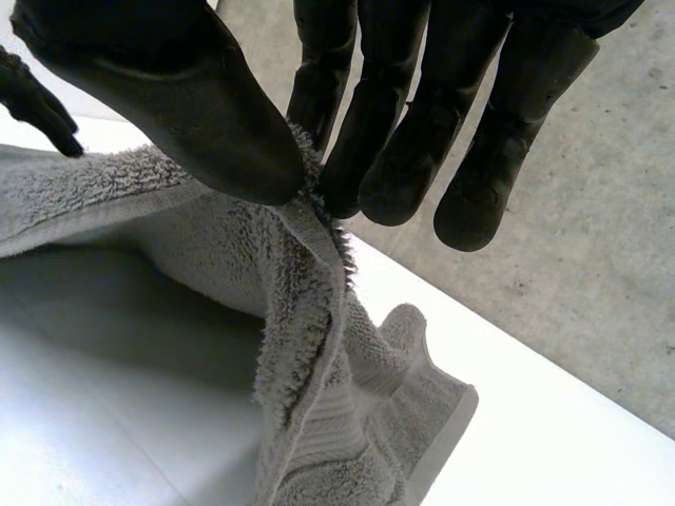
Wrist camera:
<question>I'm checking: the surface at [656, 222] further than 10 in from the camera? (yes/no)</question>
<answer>yes</answer>
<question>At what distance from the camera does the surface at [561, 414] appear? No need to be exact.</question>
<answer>roughly 21 in</answer>
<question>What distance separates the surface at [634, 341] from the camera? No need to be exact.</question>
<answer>roughly 22 in</answer>
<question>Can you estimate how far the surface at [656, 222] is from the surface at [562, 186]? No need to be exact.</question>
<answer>roughly 5 in</answer>
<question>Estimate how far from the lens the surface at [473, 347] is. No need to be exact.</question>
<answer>roughly 23 in</answer>
